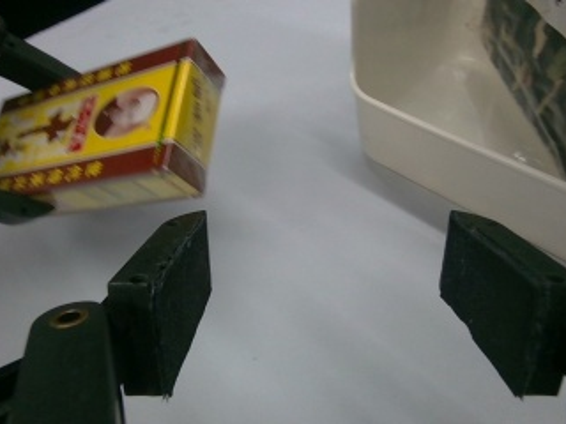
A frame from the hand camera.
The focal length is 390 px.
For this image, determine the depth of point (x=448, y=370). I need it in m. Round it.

around 0.15 meters

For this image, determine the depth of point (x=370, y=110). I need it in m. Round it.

around 0.18 meters

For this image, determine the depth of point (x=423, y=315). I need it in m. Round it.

around 0.17 meters

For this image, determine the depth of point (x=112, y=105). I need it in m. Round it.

around 0.16 meters

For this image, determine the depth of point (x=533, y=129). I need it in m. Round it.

around 0.17 meters

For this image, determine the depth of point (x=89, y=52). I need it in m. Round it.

around 0.36 meters

